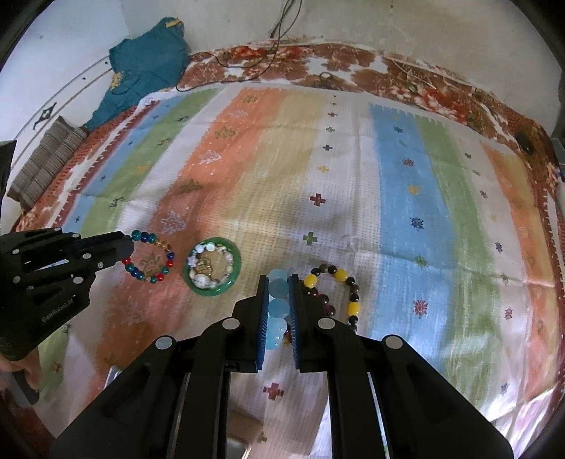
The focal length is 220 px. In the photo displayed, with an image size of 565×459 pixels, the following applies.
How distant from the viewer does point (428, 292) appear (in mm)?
208

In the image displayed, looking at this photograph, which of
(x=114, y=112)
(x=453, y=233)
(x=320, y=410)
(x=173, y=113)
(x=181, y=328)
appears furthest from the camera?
(x=114, y=112)

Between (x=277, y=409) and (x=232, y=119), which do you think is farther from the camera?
(x=232, y=119)

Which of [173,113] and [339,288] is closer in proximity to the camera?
[339,288]

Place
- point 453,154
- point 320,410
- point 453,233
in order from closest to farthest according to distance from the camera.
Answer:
point 320,410
point 453,233
point 453,154

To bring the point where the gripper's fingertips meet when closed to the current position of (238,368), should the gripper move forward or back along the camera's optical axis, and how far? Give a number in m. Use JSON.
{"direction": "back", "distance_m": 0.063}

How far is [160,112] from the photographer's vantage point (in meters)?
0.48

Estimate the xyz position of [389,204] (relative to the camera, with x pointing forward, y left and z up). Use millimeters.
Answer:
(272, -148, 37)

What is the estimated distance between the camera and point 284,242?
25.3cm

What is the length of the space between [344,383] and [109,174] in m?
0.53

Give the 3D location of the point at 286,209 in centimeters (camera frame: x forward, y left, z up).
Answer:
(27.5, -0.6, 2.7)

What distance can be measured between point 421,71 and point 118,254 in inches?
34.58

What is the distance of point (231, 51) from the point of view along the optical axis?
618mm

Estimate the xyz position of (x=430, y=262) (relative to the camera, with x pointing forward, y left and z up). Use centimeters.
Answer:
(22.6, -18.7, -4.0)

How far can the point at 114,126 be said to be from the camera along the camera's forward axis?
1.618 feet

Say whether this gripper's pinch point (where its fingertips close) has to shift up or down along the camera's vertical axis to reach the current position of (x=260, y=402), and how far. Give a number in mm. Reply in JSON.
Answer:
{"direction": "down", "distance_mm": 133}

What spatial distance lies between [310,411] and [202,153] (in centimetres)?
40.4

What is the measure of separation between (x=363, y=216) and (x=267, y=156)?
0.18 meters

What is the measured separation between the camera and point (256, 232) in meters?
0.26

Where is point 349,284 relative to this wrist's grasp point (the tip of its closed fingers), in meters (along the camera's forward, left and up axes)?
(0.091, -0.071, -0.021)

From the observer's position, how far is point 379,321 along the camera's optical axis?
19.9 cm

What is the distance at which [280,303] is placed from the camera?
12.0 cm

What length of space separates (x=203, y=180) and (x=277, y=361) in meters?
0.27

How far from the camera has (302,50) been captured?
566 mm

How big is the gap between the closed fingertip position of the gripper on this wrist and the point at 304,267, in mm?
109

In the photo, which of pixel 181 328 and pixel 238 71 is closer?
pixel 181 328

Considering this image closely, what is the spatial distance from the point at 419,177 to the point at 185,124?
47.6 centimetres
